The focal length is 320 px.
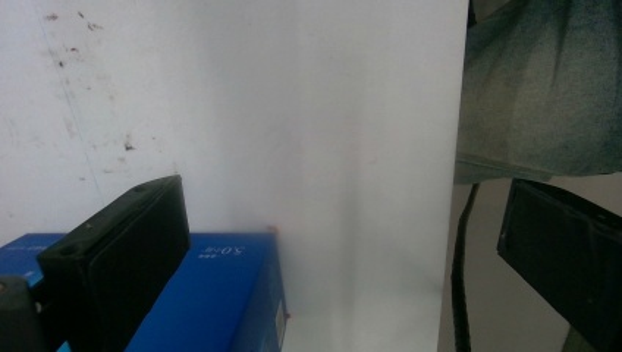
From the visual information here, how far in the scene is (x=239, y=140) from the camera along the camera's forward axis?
24.5 centimetres

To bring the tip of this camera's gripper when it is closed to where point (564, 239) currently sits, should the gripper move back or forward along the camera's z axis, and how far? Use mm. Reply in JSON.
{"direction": "back", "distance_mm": 42}

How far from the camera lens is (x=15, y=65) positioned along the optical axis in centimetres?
24.2

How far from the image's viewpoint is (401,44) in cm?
21.0

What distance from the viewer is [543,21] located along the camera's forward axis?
0.32 m

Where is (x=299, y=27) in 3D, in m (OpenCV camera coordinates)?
(-0.008, -0.100, 0.213)

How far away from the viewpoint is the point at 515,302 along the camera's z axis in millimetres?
1118

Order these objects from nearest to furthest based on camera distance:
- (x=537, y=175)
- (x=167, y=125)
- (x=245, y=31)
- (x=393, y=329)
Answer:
(x=245, y=31), (x=167, y=125), (x=393, y=329), (x=537, y=175)

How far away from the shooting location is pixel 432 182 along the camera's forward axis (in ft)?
0.79

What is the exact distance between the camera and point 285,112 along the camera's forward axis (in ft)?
0.77

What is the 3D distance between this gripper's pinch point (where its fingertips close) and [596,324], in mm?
73

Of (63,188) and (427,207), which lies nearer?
(427,207)

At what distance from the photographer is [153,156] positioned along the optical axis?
0.26 meters

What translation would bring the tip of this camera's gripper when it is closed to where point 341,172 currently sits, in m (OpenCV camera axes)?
(0.013, -0.011, 0.132)

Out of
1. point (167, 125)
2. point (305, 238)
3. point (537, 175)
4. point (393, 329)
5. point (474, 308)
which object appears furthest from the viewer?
point (474, 308)

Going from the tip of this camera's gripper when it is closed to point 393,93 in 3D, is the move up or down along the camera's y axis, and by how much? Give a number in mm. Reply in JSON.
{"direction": "up", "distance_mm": 65}

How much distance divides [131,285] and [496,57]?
0.37 meters

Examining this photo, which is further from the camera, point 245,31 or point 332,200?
point 332,200

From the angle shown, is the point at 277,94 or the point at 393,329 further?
the point at 393,329

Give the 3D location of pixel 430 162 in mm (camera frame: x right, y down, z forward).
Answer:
(88, -11, 236)

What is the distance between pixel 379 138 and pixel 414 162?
0.105 ft

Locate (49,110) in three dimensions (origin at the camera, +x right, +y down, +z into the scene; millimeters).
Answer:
(-210, -53, 253)

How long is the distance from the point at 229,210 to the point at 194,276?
0.210 ft

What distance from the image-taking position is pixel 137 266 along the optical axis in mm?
71

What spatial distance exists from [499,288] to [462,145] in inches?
39.60

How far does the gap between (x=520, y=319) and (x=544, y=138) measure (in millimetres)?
1121

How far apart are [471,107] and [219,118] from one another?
25.0 cm
